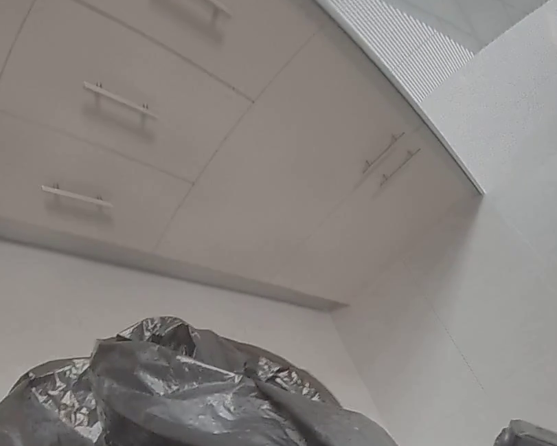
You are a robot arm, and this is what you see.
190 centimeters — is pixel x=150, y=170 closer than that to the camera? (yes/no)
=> yes
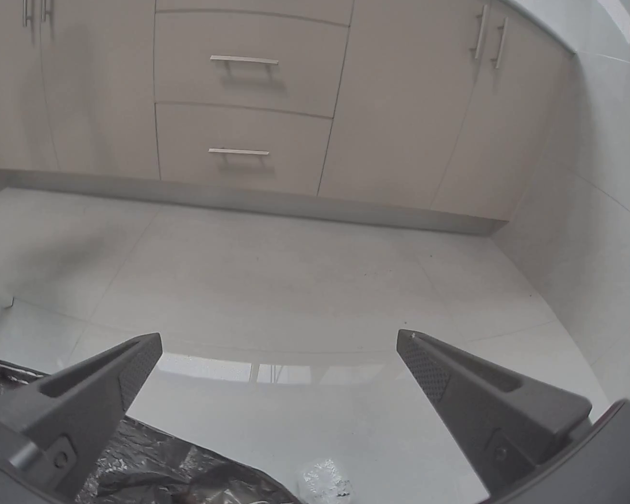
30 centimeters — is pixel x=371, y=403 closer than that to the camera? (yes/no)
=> no
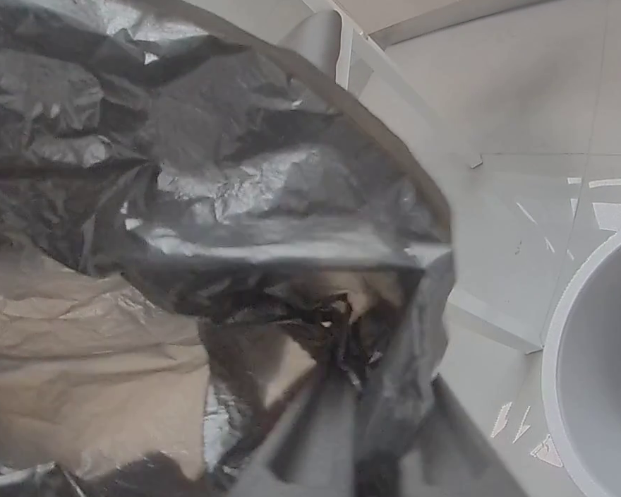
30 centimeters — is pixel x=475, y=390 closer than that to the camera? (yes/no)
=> no
